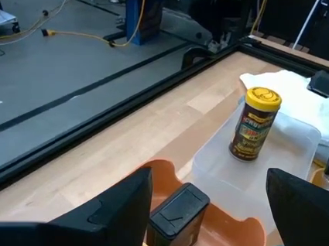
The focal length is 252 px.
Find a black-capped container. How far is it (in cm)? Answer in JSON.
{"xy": [177, 217], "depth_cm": 21.9}
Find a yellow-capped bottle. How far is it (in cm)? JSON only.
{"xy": [255, 123], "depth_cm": 35.3}
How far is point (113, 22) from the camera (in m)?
3.285
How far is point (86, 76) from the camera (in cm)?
221.7
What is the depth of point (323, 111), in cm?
51.2
